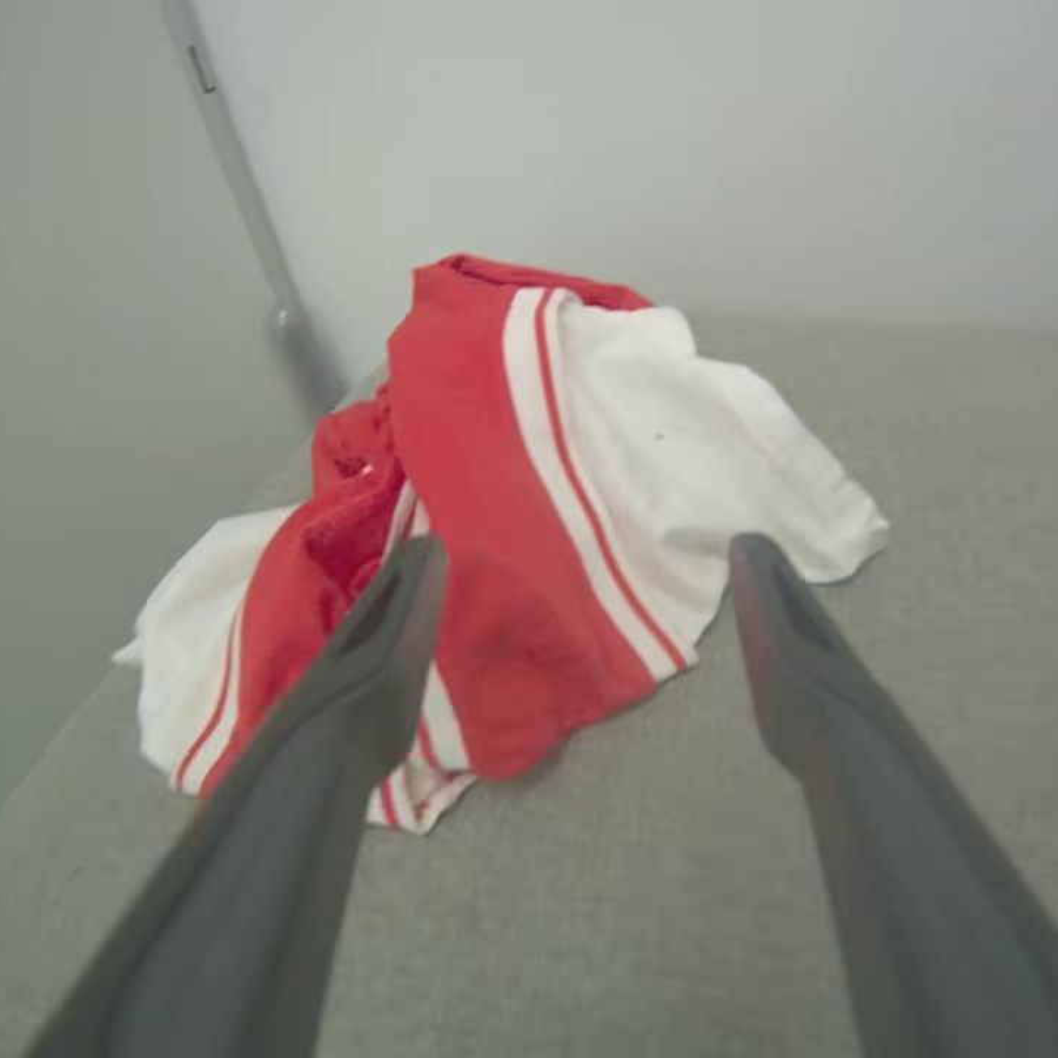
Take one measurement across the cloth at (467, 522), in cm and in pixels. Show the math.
True span ≈ 22.1 cm
Opposite edges: (140, 720), (730, 364)
Span in the image = √((730 - 140)² + (720 - 364)²) = 689 px
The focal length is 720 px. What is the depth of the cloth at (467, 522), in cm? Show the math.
Distance from the camera = focal length × true span / span in the image = 720 × 22.1 / 689 = 23.1 cm
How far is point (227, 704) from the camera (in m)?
0.212
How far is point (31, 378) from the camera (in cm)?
47.4
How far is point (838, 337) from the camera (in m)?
0.376
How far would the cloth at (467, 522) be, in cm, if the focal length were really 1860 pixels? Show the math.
Distance from the camera = focal length × true span / span in the image = 1860 × 22.1 / 689 = 59.7 cm
